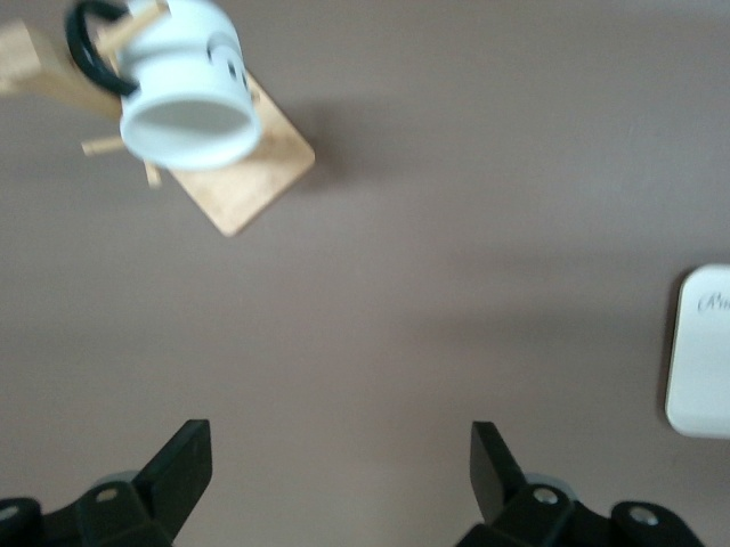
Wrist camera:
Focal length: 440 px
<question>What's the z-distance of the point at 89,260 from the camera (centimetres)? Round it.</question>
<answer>around 61 centimetres</answer>
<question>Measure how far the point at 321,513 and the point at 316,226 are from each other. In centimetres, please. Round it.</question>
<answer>around 41 centimetres</answer>
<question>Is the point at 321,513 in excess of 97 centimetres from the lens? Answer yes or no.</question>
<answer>no</answer>
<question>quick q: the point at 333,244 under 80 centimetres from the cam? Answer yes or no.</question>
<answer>yes</answer>
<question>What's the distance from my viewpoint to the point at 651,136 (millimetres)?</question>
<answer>around 542 millimetres</answer>
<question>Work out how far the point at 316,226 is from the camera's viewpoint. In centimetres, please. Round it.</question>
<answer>around 58 centimetres</answer>
